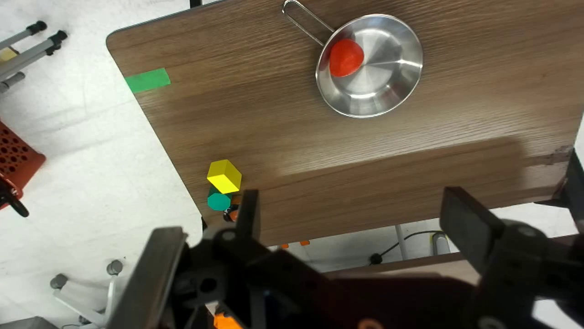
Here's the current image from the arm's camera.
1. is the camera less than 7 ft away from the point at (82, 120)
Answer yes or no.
yes
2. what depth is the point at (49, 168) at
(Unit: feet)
4.5 ft
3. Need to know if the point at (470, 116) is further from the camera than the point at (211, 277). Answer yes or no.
yes
